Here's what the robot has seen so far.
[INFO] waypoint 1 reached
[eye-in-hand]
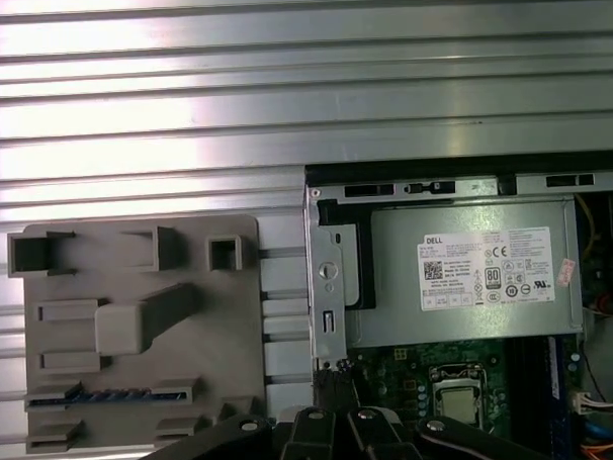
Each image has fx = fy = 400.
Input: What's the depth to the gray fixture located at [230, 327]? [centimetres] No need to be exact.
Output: About 37 centimetres.
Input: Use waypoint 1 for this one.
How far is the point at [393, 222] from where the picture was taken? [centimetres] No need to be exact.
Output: About 22 centimetres.
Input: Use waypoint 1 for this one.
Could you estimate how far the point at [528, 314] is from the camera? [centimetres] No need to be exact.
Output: About 22 centimetres.
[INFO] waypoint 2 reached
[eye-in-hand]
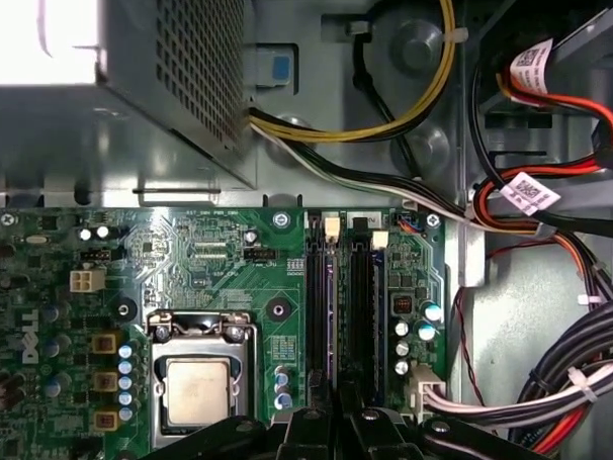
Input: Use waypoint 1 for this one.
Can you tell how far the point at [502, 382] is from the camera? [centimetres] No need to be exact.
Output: About 36 centimetres.
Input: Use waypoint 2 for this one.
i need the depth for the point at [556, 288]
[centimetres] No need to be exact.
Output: About 21 centimetres.
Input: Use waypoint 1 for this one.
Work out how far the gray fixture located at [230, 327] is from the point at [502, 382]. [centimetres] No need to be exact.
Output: About 26 centimetres.
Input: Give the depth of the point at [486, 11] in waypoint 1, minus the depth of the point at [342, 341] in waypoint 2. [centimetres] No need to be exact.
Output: 21 centimetres.
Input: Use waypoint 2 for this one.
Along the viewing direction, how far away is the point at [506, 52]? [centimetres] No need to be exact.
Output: About 14 centimetres.
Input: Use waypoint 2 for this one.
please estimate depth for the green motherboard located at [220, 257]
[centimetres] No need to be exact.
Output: About 19 centimetres.
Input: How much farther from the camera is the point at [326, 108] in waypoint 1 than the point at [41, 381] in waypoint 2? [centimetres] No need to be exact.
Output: 19 centimetres.
